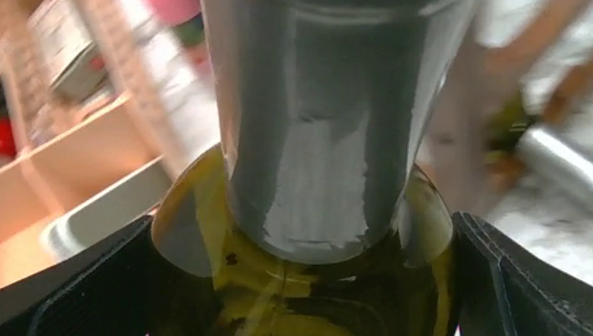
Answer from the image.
The spot at pixel (556, 148) has a depth from the camera of 333 millimeters.
The image puts the spot at pixel (107, 247) at a depth of 118 millimeters.
Of the spot at pixel (592, 223) and the spot at pixel (286, 42), the one in front from the camera's view is the spot at pixel (286, 42).
The distance between the lens and the spot at pixel (448, 275) is 121 millimeters.
Of the two, the spot at pixel (550, 9) and the spot at pixel (362, 46), the one nearest the camera is the spot at pixel (362, 46).
The segment joining the spot at pixel (286, 42) and the spot at pixel (448, 275) has a length of 77 millimeters.
